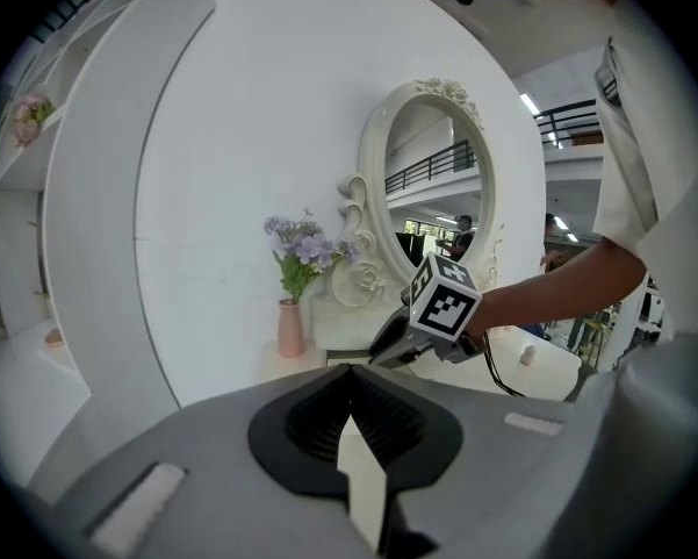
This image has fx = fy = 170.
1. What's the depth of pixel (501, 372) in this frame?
37 cm
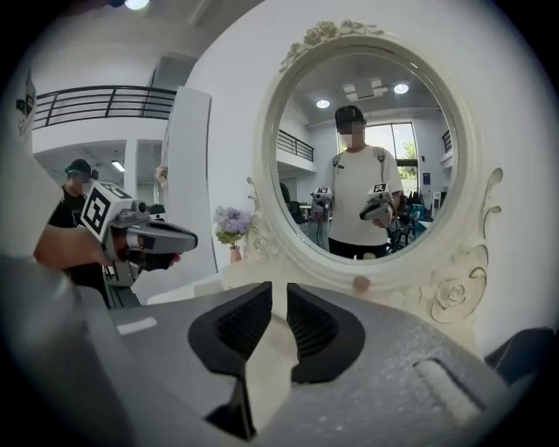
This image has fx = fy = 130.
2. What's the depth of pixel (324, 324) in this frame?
6 cm
